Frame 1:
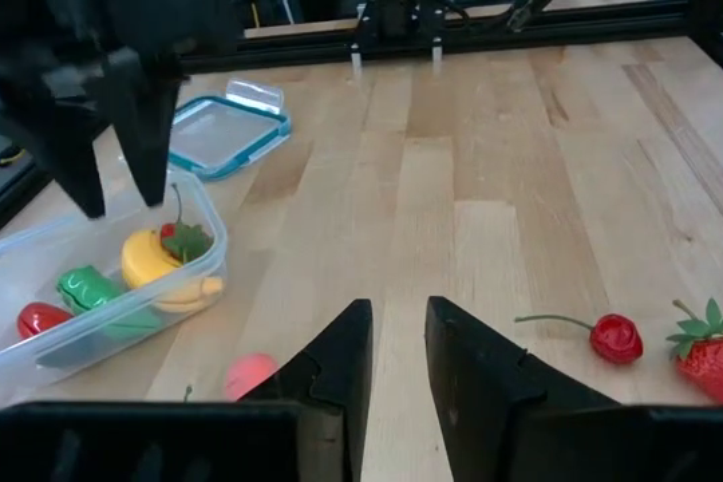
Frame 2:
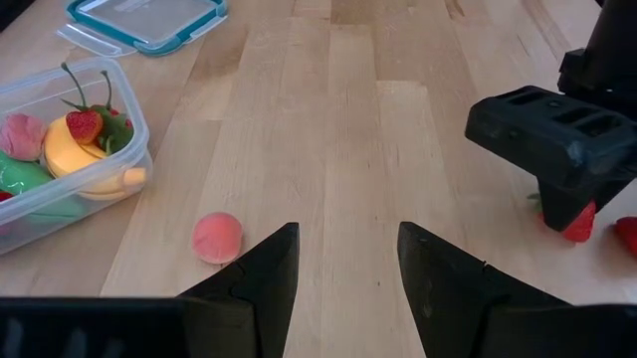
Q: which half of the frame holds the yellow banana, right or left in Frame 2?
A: left
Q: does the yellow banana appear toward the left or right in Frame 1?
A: left
